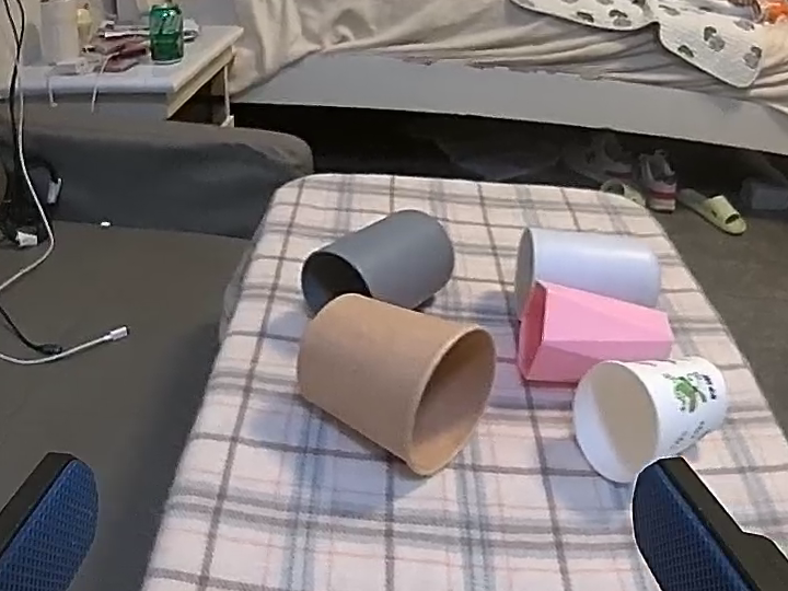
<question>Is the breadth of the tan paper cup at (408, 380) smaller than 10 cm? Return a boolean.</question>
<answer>true</answer>
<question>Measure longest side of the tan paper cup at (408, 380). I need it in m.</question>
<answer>0.118</answer>
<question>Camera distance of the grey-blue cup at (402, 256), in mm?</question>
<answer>475</answer>
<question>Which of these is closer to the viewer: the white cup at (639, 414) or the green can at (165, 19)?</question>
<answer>white cup</answer>
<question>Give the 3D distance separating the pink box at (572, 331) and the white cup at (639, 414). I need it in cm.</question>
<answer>8.1</answer>
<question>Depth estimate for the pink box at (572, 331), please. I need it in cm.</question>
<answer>41.5</answer>
